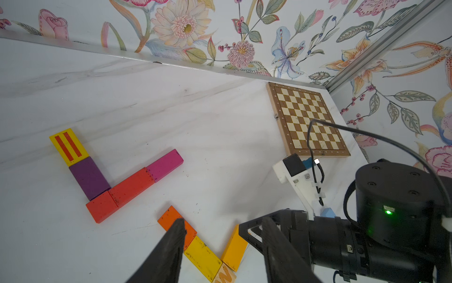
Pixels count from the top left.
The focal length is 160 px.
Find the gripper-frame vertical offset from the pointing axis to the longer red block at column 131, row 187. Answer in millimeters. The TCP, moving up or down in gripper coordinates to center on the longer red block at column 131, row 187, needs to go 91 millimeters down.
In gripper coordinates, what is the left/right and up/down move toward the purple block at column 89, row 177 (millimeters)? The in-plane displacement from the gripper axis to the purple block at column 89, row 177 amounts to 203 millimeters to the left and 70 millimeters down.
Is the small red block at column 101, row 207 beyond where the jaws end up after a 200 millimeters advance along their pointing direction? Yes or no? No.
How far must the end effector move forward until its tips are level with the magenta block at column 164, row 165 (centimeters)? Around 17.2 centimeters to go.
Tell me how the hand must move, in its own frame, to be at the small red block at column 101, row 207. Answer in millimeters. Measured from the fingertips in gripper coordinates, the small red block at column 101, row 207 lies 177 millimeters to the left, 99 millimeters down and 99 millimeters forward.
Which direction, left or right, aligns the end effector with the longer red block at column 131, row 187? It's left for the longer red block at column 131, row 187.
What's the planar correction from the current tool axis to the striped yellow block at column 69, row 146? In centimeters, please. Move 24.2 centimeters to the left and 3.5 centimeters down.
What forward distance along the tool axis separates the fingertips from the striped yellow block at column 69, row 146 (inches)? That'd be 6.0 inches.
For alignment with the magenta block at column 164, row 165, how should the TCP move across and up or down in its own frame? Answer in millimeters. To line the gripper up with the magenta block at column 164, row 165 in its own frame, it should move 106 millimeters to the left and 82 millimeters down.
